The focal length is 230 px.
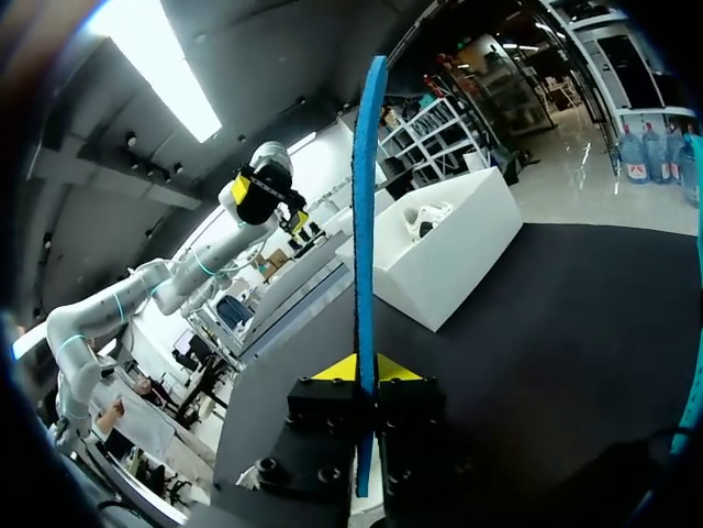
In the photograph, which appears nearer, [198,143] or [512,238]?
[512,238]

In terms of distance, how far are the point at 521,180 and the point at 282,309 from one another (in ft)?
9.604

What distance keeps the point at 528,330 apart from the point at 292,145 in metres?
4.916

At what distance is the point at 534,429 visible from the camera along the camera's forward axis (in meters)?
0.139

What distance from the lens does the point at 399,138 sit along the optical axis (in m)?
4.135

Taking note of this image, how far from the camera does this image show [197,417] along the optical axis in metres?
2.714

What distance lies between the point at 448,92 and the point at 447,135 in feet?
3.927

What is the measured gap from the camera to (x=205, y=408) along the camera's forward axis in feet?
5.765

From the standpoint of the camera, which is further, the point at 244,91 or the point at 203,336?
the point at 244,91

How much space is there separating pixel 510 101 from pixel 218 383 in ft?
27.051

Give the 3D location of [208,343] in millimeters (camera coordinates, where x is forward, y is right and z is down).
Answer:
(1639, -1438, 655)

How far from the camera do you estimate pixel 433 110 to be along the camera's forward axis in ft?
8.615

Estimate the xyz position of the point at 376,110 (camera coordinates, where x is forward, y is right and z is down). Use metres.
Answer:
(0.069, 0.003, -0.058)

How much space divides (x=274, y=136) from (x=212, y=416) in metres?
5.251

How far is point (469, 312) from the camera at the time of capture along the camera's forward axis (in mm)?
342

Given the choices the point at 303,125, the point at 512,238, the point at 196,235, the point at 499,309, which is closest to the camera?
the point at 499,309

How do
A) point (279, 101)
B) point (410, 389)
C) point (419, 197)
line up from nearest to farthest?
point (410, 389)
point (419, 197)
point (279, 101)

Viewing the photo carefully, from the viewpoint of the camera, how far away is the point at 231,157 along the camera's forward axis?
3.683m

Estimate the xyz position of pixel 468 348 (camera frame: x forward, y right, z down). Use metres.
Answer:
(0.289, 0.140, 0.108)

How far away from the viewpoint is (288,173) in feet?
1.219

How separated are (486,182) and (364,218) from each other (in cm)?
36.7

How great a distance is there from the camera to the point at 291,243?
3.959 meters

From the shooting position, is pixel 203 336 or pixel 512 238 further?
pixel 203 336
